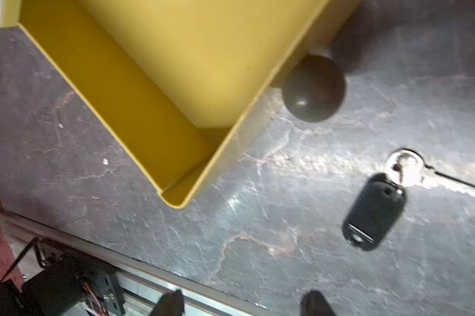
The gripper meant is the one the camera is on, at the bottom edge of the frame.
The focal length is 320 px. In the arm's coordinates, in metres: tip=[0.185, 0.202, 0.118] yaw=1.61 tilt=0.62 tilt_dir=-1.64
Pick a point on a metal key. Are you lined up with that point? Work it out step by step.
Metal key: at (408, 172)
Where the gripper would land if lowered vertically: (355, 161)
Offset right in the image ≈ 0.027 m
Offset up in the image ≈ 0.002 m
Image right, in the arm's axes = (cos(yaw), sin(yaw)) = (cos(1.61), sin(1.61)) = (-0.039, 0.999)
Image up, in the arm's axes = (-sin(yaw), cos(yaw)) = (-0.999, -0.039)
Move = offset right × image right + offset up × image up = 0.027 × (-0.039, 0.999) + 0.002 × (-0.999, -0.039) = (-0.003, 0.027) m
New position = tip + move = (0.185, 0.202) + (-0.003, 0.027) = (0.182, 0.229) m
Length of the move = √((-0.003)² + 0.027²) = 0.027 m
Lined up (within 0.02 m)? 0.027 ≥ 0.02, so no
